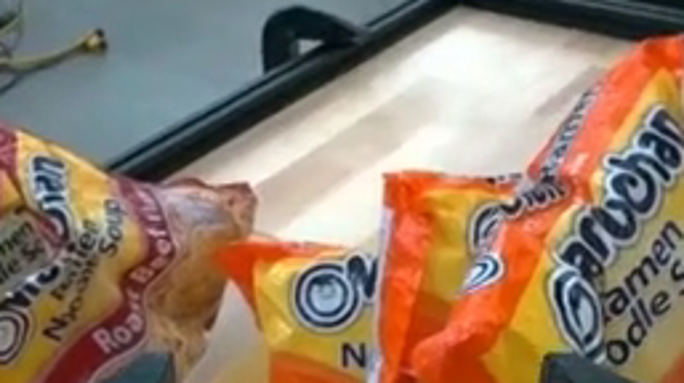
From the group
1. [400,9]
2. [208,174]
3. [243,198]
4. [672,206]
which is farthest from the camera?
[400,9]

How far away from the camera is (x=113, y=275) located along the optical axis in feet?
0.971

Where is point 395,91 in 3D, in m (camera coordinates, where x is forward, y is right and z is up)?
(0.593, 0.035, 0.067)

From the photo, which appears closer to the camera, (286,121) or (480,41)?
(286,121)

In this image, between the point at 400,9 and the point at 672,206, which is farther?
the point at 400,9

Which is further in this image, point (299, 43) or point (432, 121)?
point (299, 43)

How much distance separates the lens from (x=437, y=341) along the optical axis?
163 millimetres

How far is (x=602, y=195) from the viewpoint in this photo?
0.677ft

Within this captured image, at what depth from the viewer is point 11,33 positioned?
9.982 feet

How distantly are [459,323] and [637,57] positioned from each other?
113mm

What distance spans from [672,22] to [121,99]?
2111mm

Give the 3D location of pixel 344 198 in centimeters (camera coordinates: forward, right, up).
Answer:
(49.1, 0.0, -0.4)

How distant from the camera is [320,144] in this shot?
542 millimetres

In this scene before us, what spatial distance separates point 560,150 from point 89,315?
16.9 cm

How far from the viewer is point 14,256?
34.3cm

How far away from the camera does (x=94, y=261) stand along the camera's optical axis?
0.949 ft

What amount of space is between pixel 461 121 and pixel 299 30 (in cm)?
15.2

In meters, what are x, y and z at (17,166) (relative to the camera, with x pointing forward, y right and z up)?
(0.296, -0.114, 0.009)

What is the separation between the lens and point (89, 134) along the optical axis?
2367 millimetres

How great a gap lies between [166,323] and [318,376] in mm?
75

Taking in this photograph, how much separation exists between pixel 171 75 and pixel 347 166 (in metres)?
2.215

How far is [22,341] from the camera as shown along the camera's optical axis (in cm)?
28.6

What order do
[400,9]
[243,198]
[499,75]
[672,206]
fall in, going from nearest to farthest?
[672,206], [243,198], [499,75], [400,9]
